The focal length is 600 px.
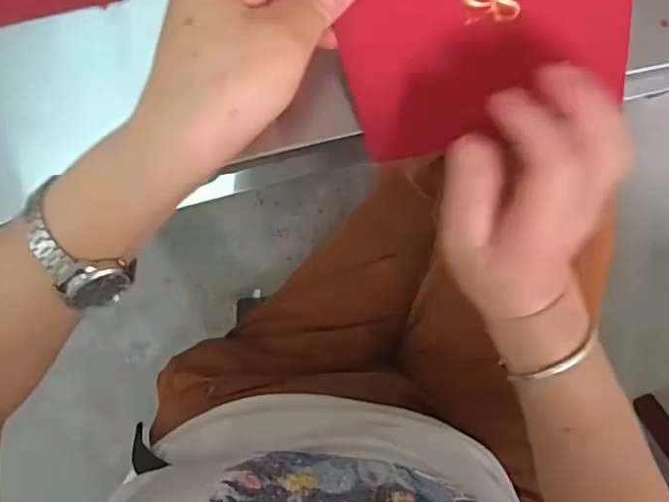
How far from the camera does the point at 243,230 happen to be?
3.527ft

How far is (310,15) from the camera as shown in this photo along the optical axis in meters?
0.220

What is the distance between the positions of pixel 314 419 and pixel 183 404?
0.130 m

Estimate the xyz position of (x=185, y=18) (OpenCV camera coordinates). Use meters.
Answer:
(-0.056, -0.085, 0.206)

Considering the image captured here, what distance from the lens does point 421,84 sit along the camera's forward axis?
28.1 centimetres

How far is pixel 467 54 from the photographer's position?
0.266m

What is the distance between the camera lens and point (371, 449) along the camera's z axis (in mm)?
360

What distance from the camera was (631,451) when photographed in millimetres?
304

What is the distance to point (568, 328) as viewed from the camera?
308 mm

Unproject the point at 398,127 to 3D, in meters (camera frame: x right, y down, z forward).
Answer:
(0.032, -0.062, 0.298)

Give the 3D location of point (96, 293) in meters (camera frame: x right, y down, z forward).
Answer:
(-0.102, 0.020, 0.245)

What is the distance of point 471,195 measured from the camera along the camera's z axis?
261mm

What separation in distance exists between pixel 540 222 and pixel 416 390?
22.5 cm

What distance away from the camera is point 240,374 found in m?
0.444

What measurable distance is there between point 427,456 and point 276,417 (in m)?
0.101
